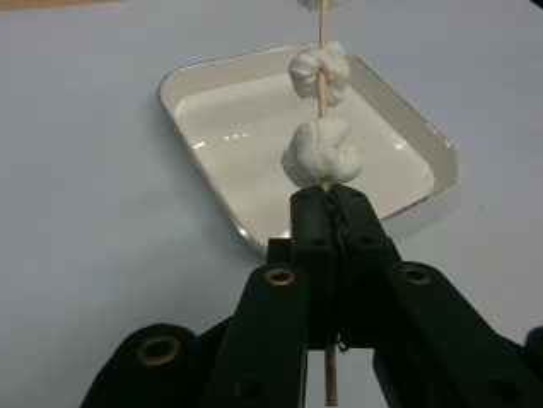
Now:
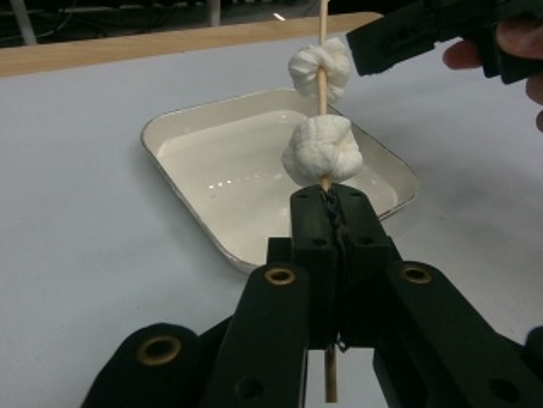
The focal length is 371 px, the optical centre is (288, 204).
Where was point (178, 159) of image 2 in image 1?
[197, 119]
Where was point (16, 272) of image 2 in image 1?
[18, 237]
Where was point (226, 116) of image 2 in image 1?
[252, 73]
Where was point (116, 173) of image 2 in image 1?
[129, 131]
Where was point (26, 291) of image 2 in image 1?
[28, 259]
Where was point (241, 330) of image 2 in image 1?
on the gripper
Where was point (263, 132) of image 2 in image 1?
[292, 93]
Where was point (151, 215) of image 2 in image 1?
[165, 183]
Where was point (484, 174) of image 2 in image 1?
[532, 159]
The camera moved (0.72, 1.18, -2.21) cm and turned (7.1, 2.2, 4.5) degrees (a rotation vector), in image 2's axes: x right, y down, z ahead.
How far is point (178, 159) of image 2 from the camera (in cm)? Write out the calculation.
In image 1: (197, 119)
Lens distortion: small
With the camera's turn undone = (197, 119) rotated by (-7.1, -2.2, -4.5) degrees = (179, 173)
Shift in y = 173 - 159 = 14 px
Pixels from centre = 173 - 204 = -31 px
Depth = (focal length × move down - pixels from centre × move ahead) / shift = (371 × 1.18 - (-31) × (-2.21)) / 14 = (437.78 - 68.51) / 14 = 369.27 / 14 = 26.4 cm
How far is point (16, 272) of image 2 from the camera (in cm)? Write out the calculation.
In image 1: (18, 237)
Lens distortion: small
With the camera's turn undone = (18, 237) rotated by (-7.1, -2.2, -4.5) degrees = (-6, 309)
Shift in y = 309 - 272 = 37 px
Pixels from centre = 309 - 204 = 105 px
Depth = (focal length × move down - pixels from centre × move ahead) / shift = (371 × 1.18 - 105 × (-2.21)) / 37 = (437.78 - (-232.05)) / 37 = 669.83 / 37 = 18.1 cm
